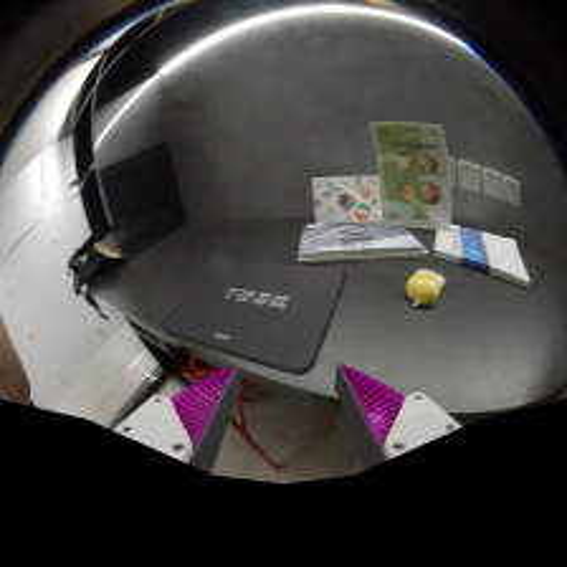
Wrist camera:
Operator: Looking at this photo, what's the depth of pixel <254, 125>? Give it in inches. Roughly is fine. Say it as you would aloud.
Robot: twenty-five inches
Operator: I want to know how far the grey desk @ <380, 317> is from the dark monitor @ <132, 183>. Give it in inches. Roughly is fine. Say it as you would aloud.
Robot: forty-one inches
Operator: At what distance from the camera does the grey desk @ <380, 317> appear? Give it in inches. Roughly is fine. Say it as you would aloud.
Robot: twelve inches
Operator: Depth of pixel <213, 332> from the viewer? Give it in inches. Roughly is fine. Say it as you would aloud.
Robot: thirteen inches
